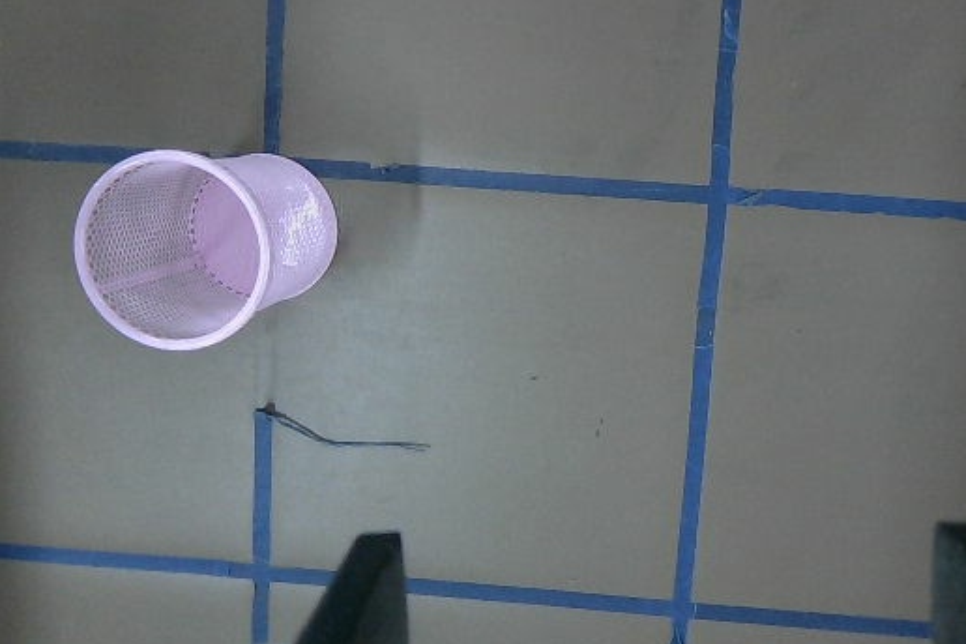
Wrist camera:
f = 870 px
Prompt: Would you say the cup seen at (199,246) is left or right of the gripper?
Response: From what I can see, left.

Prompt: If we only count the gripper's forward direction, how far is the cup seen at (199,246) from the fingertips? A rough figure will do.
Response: Still 13 in.

